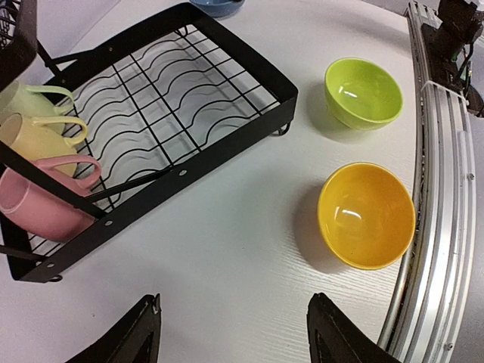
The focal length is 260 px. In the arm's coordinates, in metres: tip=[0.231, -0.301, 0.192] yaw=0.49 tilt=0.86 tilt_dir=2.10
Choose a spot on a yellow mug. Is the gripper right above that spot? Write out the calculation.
Yellow mug: at (26, 134)
Going straight down, the gripper lands at: (243, 294)
Error right in the image ≈ -0.236 m
Error up in the image ≈ 0.143 m
Image right, in the arm's axes = (cos(yaw), sin(yaw)) = (cos(0.49), sin(0.49)) = (0.882, 0.471)
Image up, in the arm's axes = (-sin(yaw), cos(yaw)) = (-0.471, 0.882)
Move = error right * image right + error up * image up = -0.236 * (0.882, 0.471) + 0.143 * (-0.471, 0.882) = (-0.276, 0.015) m
Goal = tip + move = (0.231, -0.301) + (-0.276, 0.015) = (-0.045, -0.286) m
Length of the move = sqrt((-0.276)^2 + 0.015^2) = 0.276 m
Lined up (within 0.02 m)? 0.276 >= 0.02, so no
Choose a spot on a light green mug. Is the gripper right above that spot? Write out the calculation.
Light green mug: at (23, 98)
Going straight down, the gripper lands at: (243, 294)
Error right in the image ≈ -0.282 m
Error up in the image ≈ 0.206 m
Image right, in the arm's axes = (cos(yaw), sin(yaw)) = (cos(0.49), sin(0.49)) = (0.882, 0.471)
Image up, in the arm's axes = (-sin(yaw), cos(yaw)) = (-0.471, 0.882)
Move = error right * image right + error up * image up = -0.282 * (0.882, 0.471) + 0.206 * (-0.471, 0.882) = (-0.346, 0.049) m
Goal = tip + move = (0.231, -0.301) + (-0.346, 0.049) = (-0.115, -0.252) m
Length of the move = sqrt((-0.346)^2 + 0.049^2) = 0.349 m
Lined up (within 0.02 m)? 0.349 >= 0.02, so no
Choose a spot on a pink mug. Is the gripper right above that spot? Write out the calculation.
Pink mug: at (29, 206)
Going straight down, the gripper lands at: (243, 294)
Error right in the image ≈ -0.196 m
Error up in the image ≈ 0.062 m
Image right, in the arm's axes = (cos(yaw), sin(yaw)) = (cos(0.49), sin(0.49)) = (0.882, 0.471)
Image up, in the arm's axes = (-sin(yaw), cos(yaw)) = (-0.471, 0.882)
Move = error right * image right + error up * image up = -0.196 * (0.882, 0.471) + 0.062 * (-0.471, 0.882) = (-0.202, -0.038) m
Goal = tip + move = (0.231, -0.301) + (-0.202, -0.038) = (0.029, -0.339) m
Length of the move = sqrt((-0.202)^2 + (-0.038)^2) = 0.206 m
Lined up (within 0.02 m)? 0.206 >= 0.02, so no
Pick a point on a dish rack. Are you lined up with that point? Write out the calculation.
Dish rack: at (175, 96)
Going straight down, the gripper lands at: (243, 294)
Error right in the image ≈ -0.093 m
Error up in the image ≈ 0.258 m
Image right, in the arm's axes = (cos(yaw), sin(yaw)) = (cos(0.49), sin(0.49)) = (0.882, 0.471)
Image up, in the arm's axes = (-sin(yaw), cos(yaw)) = (-0.471, 0.882)
Move = error right * image right + error up * image up = -0.093 * (0.882, 0.471) + 0.258 * (-0.471, 0.882) = (-0.204, 0.184) m
Goal = tip + move = (0.231, -0.301) + (-0.204, 0.184) = (0.027, -0.117) m
Length of the move = sqrt((-0.204)^2 + 0.184^2) = 0.275 m
Lined up (within 0.02 m)? 0.275 >= 0.02, so no
